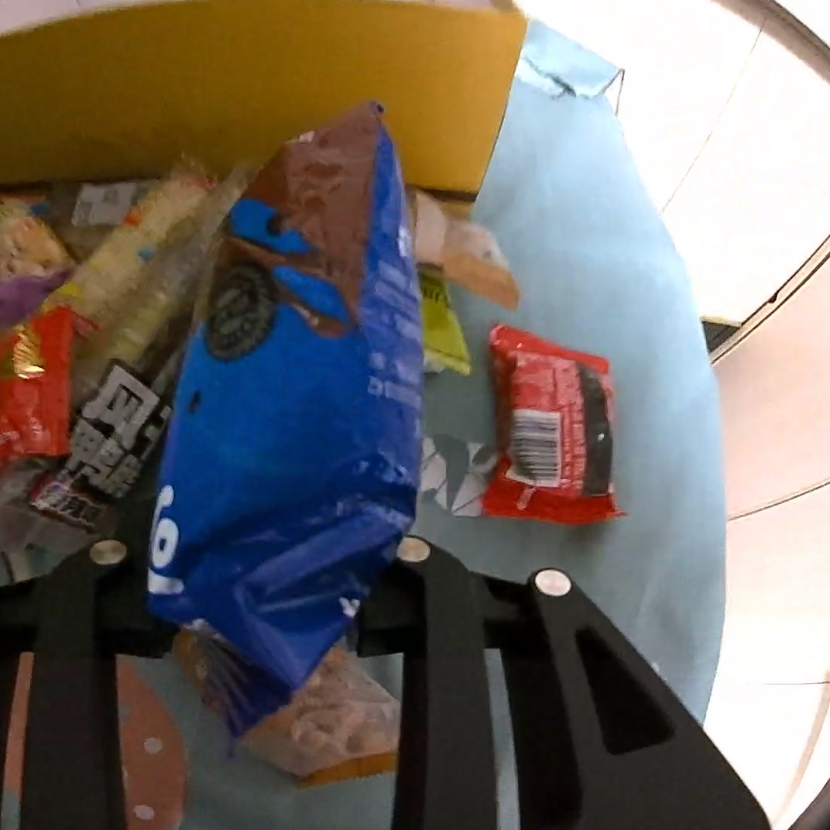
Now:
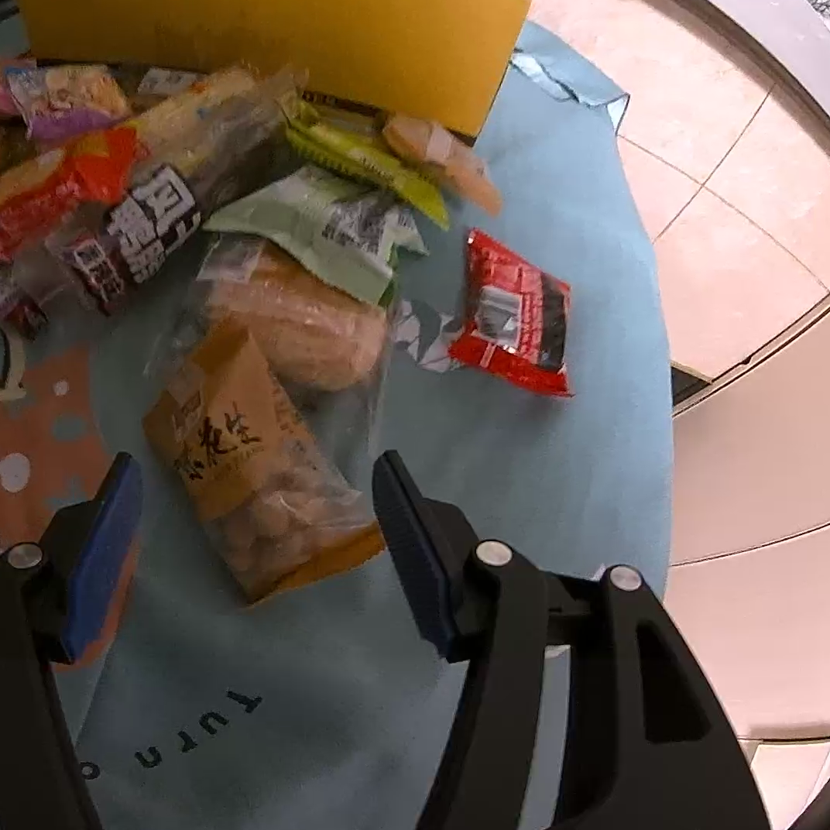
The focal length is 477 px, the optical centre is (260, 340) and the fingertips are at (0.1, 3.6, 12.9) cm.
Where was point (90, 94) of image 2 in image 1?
[16, 246]
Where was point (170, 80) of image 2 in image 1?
[107, 199]
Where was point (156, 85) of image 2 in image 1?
[91, 210]
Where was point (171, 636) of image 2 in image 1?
[234, 814]
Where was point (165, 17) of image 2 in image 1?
[86, 126]
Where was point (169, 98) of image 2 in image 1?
[105, 239]
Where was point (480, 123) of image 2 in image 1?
[480, 178]
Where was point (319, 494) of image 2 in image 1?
[356, 707]
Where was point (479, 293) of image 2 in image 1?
[511, 419]
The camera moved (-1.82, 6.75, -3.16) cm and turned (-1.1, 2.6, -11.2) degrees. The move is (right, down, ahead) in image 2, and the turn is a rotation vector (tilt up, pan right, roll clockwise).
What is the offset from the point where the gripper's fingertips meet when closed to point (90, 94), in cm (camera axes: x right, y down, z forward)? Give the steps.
Match in image 1: (16, 246)
Lens distortion: too large to triangulate
Depth by eye ≈ 22.8 cm
Right of the camera ≈ -9.5 cm
Down from the camera ≈ -13.8 cm
From the fingertips = (right, down, depth) − fingertips = (-9.5, -13.8, 22.8) − (0.1, 3.6, 12.9) = (-9.6, -17.4, 9.9) cm
If I closed now, would that point be between the fingertips? no
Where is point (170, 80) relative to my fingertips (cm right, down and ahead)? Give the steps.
Match in image 1: (107, 199)
Lens distortion: too large to triangulate
Depth by eye ≈ 25.4 cm
Right of the camera ≈ -5.5 cm
Down from the camera ≈ -15.8 cm
From the fingertips = (right, down, depth) − fingertips = (-5.5, -15.8, 25.4) − (0.1, 3.6, 12.9) = (-5.6, -19.4, 12.5) cm
If I closed now, would that point be between the fingertips? no
